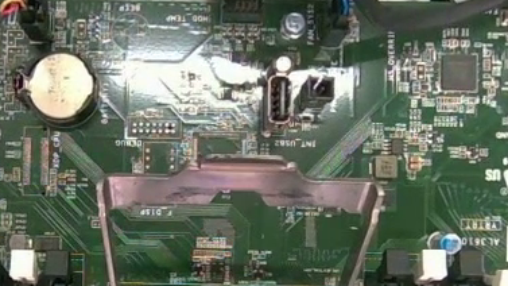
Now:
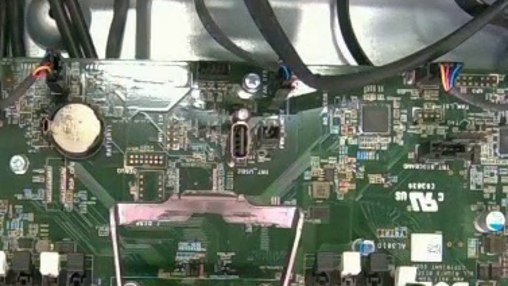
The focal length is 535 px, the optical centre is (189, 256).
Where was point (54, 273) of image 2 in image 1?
[29, 277]
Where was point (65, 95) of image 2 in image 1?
[47, 44]
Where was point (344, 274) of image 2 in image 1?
[423, 279]
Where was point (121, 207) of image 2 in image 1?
[116, 181]
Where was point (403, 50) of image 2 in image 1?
out of view
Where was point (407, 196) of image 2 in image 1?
[501, 175]
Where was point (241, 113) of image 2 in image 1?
[281, 63]
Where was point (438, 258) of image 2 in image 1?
out of view
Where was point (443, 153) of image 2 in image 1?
out of view
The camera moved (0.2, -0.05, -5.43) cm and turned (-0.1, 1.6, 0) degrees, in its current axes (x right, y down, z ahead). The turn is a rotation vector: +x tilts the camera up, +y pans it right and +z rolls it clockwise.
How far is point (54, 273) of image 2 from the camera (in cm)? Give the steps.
In image 1: (29, 277)
Lens distortion: small
With the camera's turn undone = (29, 277) rotated by (0.1, -1.6, 0) degrees = (13, 276)
Shift in x = 13 − 54 = -41 px
Pixels from centre = 13 − 189 = -176 px
Depth = (focal length × move right − pixels from centre × move ahead) ÷ shift = (535 × 0.2 − (-176) × (-5.43)) ÷ (-41) = (107 − 955.68) ÷ (-41) = -848.68 ÷ (-41) = 20.7 cm
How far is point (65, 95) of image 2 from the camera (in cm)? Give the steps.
In image 1: (47, 44)
Lens distortion: small
With the camera's turn undone = (47, 44) rotated by (0.1, -1.6, 0) degrees = (31, 41)
Shift in y = 41 − 95 = -54 px
Pixels from centre = 41 − 256 = -215 px
Depth = (focal length × move down − pixels from centre × move ahead) ÷ shift = (535 × (-0.05) − (-215) × (-5.43)) ÷ (-54) = (-26.75 − 1167.45) ÷ (-54) = -1194.2 ÷ (-54) = 22.1 cm
